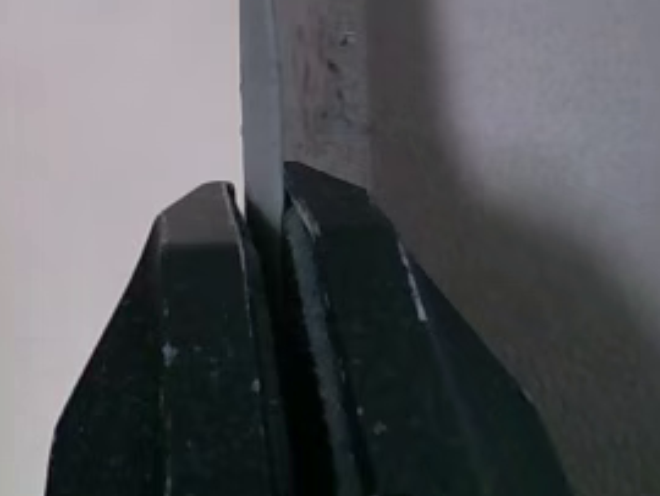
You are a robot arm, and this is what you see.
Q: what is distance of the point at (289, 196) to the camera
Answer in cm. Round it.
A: Around 8 cm
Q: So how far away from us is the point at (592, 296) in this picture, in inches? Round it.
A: Around 4 in
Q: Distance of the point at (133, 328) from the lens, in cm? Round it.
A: Around 7 cm
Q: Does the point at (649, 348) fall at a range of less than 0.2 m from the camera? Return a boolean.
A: True
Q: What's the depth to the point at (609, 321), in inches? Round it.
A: Around 4 in
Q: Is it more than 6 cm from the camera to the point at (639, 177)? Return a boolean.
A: True
